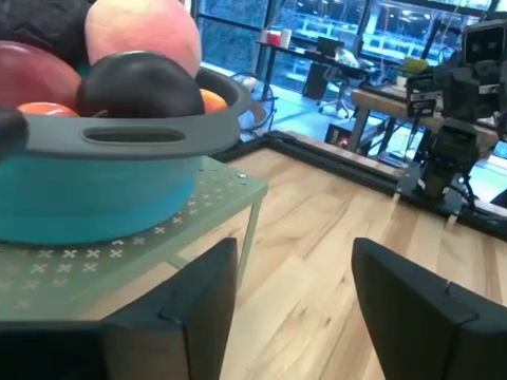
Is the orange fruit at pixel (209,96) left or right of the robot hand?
left
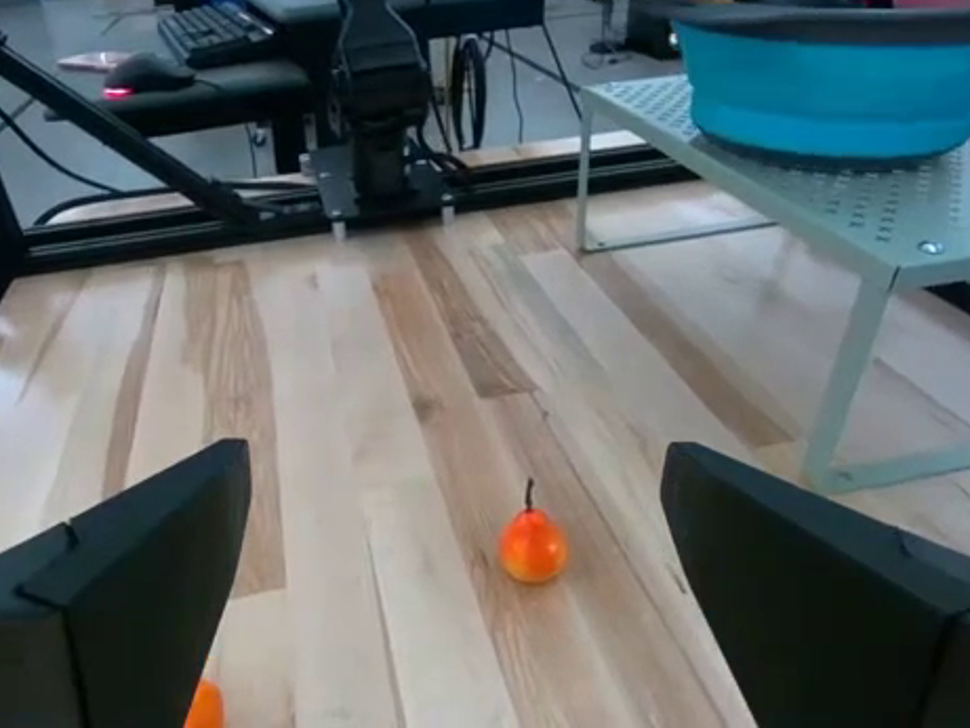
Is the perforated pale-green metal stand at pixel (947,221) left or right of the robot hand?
right
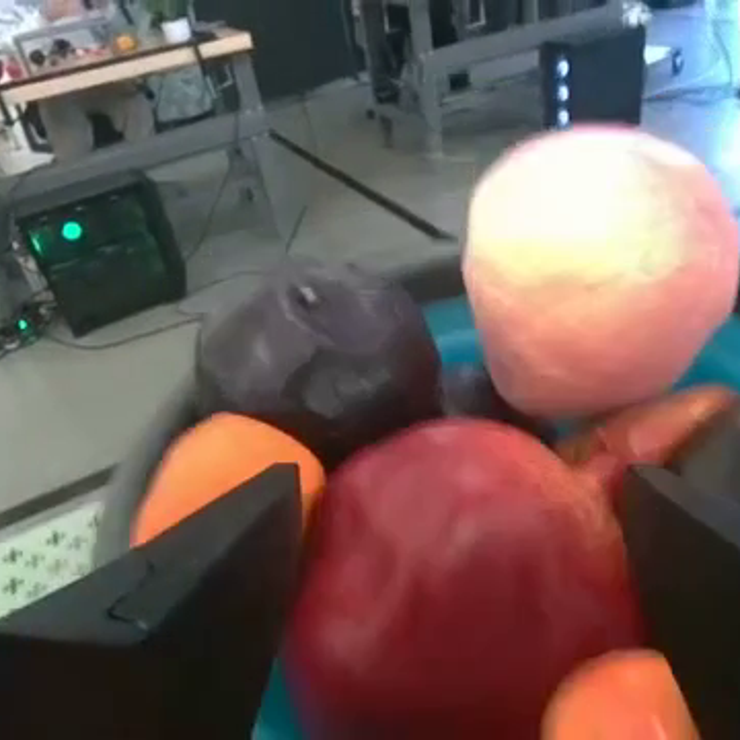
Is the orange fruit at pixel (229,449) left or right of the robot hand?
left
